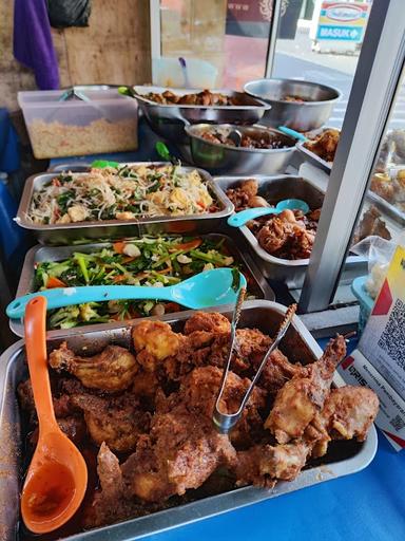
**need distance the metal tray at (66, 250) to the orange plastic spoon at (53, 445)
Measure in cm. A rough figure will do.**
Close to 33 centimetres.

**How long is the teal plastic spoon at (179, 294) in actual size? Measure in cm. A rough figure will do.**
Looks like 28 centimetres.

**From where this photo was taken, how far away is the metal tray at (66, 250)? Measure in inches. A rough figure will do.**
Estimated at 28 inches.

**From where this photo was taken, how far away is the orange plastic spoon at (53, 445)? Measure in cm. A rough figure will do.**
I'd say 44 centimetres.

